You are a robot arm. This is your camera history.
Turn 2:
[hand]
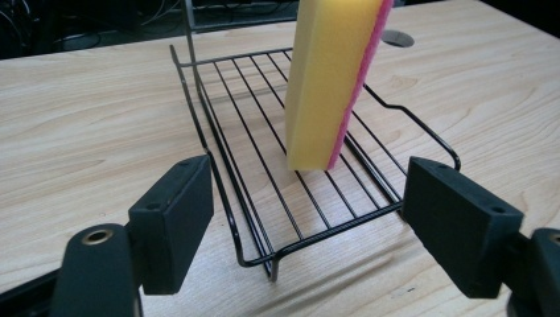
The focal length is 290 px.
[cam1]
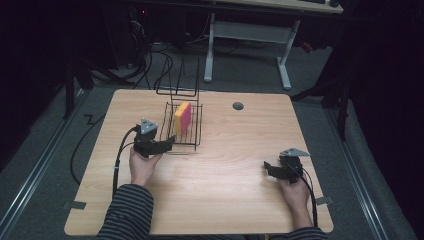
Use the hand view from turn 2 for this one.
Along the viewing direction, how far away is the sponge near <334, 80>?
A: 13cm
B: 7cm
A
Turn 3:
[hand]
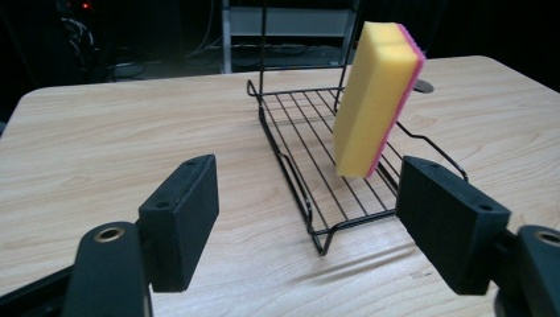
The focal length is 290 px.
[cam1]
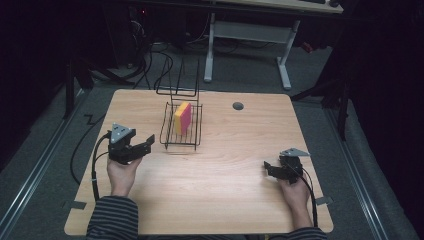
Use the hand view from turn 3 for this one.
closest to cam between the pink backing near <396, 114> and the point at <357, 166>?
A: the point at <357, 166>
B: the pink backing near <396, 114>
B
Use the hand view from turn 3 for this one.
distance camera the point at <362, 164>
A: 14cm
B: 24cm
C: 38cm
B
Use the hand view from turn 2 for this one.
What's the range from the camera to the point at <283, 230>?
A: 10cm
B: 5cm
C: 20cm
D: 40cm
C
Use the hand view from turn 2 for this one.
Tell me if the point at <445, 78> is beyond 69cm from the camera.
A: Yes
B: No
B
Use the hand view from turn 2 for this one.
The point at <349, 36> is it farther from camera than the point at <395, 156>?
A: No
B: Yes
A
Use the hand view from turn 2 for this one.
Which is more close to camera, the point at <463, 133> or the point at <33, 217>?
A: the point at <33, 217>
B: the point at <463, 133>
A
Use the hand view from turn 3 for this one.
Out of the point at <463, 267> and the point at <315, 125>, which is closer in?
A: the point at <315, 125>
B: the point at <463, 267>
B
